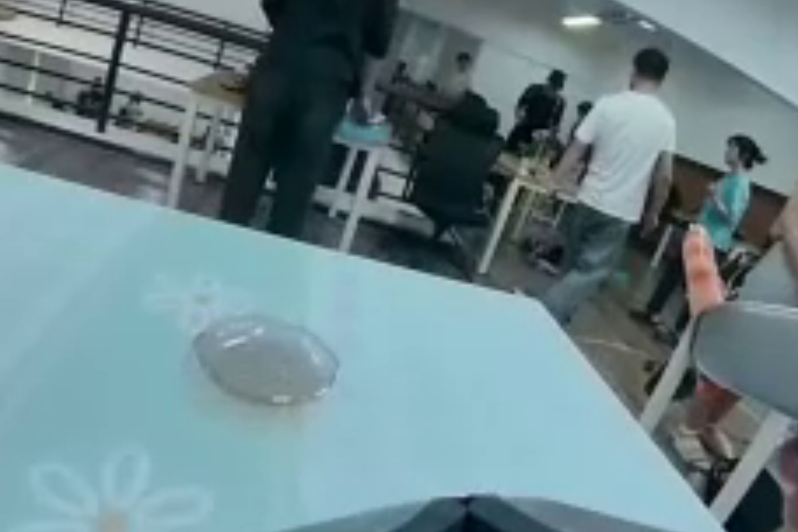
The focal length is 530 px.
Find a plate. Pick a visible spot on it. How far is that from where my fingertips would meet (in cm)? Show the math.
Where the fingertips would meet: at (487, 498), depth ≈ 11.0 cm
Plate: at (264, 362), depth ≈ 56.0 cm
Forward = object depth − fingertip depth = 56.0 − 11.0 = 45.0 cm
Right of the fingertips ≈ -21.5 cm
Down from the fingertips ≈ 6.4 cm
Total distance = √(forward² + right² + down²) = √(45.0² + (-21.5)² + 6.4²) = 50.3 cm
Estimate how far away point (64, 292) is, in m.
0.541
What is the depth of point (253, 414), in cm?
49.2
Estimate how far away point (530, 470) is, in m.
0.562
